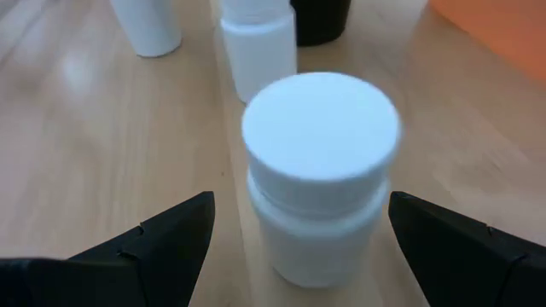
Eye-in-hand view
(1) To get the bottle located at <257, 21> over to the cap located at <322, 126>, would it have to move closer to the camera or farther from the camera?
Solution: closer
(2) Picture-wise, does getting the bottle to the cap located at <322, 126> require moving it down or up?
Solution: down
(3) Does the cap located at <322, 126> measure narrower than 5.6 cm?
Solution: Yes.
